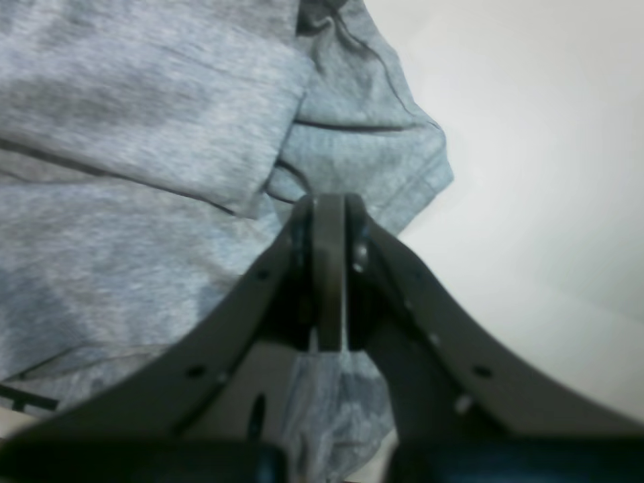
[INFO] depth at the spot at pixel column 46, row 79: 0.188 m.
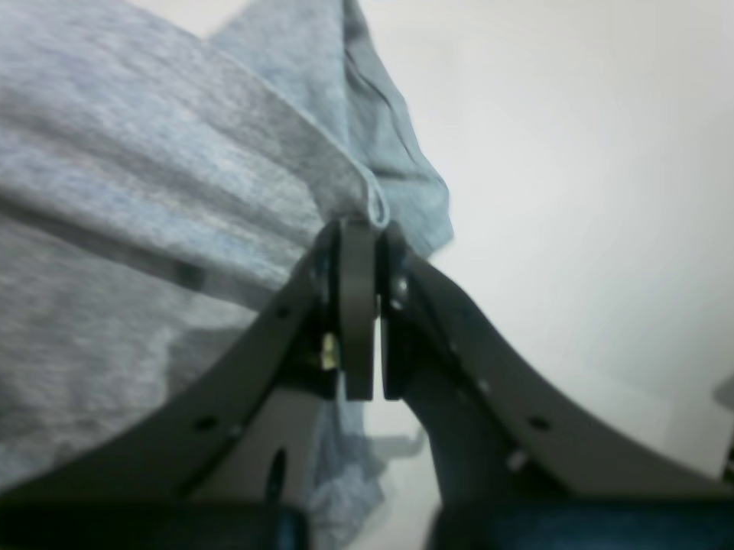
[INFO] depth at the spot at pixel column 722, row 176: 0.280 m.
